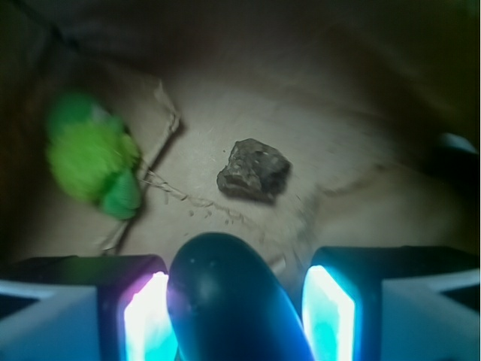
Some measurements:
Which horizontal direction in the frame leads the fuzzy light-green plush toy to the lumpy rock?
Right.
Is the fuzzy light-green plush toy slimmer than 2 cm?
No.
